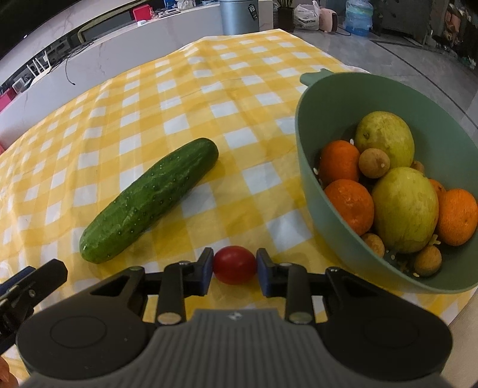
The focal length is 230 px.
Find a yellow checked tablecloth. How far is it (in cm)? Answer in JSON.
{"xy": [185, 98], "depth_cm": 27.6}
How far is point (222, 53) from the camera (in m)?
0.351
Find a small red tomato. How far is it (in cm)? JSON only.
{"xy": [234, 264], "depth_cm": 12.8}
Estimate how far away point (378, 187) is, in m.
0.145
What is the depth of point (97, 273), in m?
0.164
